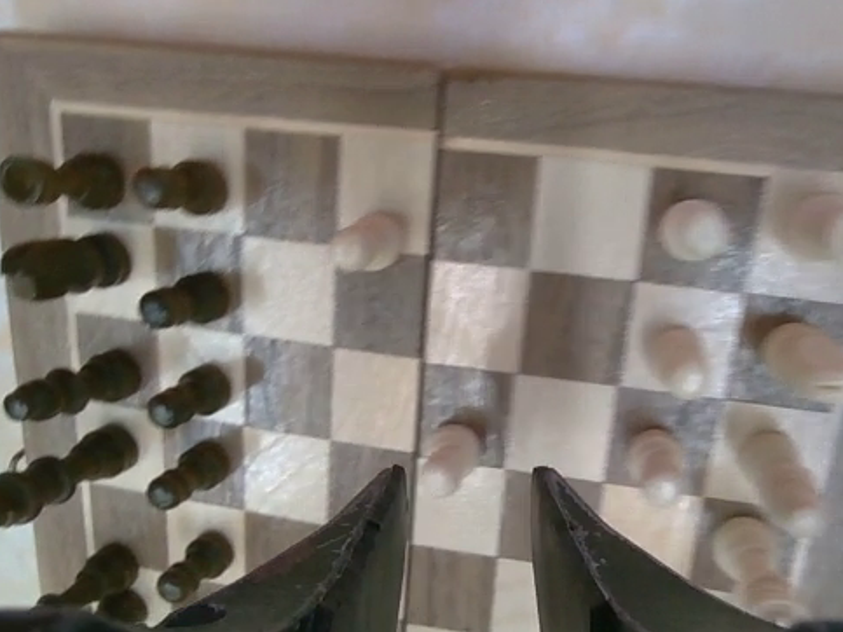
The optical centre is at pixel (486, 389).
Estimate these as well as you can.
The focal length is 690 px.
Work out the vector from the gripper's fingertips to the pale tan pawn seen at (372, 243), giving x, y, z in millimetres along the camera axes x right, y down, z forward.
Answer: (-26, -58, 29)
